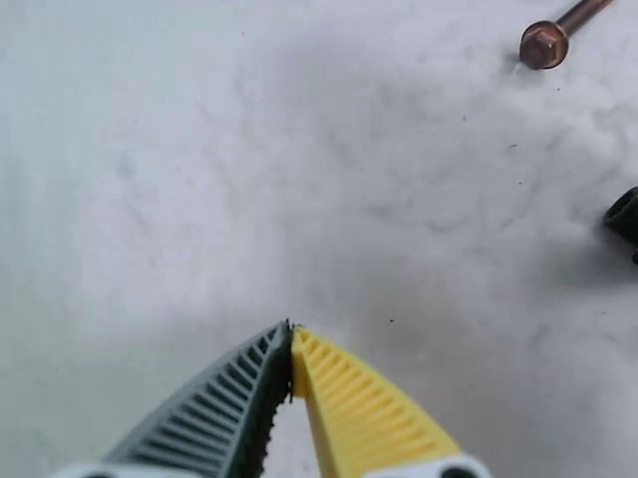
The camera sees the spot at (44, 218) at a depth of 0.169 metres.
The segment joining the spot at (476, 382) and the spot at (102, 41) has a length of 0.204 metres.
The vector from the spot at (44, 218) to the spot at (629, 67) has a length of 0.249 metres.
